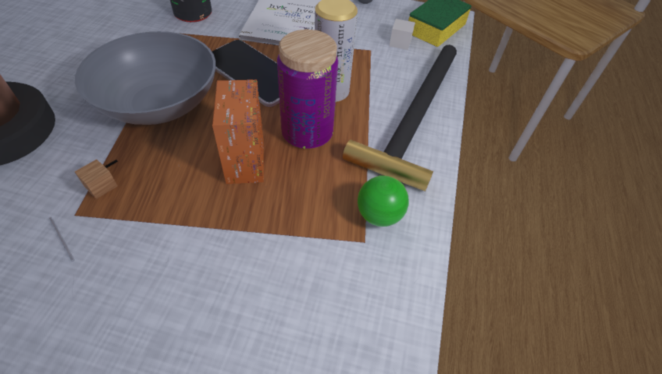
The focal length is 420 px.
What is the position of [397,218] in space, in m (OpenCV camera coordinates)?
(0.071, 0.034, 0.445)

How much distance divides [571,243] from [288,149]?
1.146m

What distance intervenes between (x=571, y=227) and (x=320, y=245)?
3.924 ft

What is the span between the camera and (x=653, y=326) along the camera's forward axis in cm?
115.8

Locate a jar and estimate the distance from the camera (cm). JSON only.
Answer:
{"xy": [307, 87], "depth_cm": 46.0}

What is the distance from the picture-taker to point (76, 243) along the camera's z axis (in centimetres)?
44.4

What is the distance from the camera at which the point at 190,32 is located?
699 millimetres

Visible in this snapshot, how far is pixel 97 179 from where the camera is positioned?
1.526 feet

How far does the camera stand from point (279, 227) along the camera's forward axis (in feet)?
1.533

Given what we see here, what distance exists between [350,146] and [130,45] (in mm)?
351

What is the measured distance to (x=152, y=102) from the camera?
1.899ft

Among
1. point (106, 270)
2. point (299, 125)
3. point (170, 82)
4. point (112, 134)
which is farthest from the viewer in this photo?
point (170, 82)

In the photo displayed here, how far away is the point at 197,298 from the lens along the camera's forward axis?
0.413 metres

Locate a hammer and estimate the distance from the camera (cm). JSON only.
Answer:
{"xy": [404, 132], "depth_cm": 53.6}

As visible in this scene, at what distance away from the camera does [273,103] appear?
587 millimetres

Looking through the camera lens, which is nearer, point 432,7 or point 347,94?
point 347,94

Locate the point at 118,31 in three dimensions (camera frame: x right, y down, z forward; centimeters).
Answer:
(-35.2, -25.8, 68.9)

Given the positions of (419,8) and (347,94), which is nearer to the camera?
(347,94)

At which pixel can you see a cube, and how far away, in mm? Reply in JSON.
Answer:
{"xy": [96, 178], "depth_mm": 463}

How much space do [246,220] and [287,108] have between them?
0.460 ft
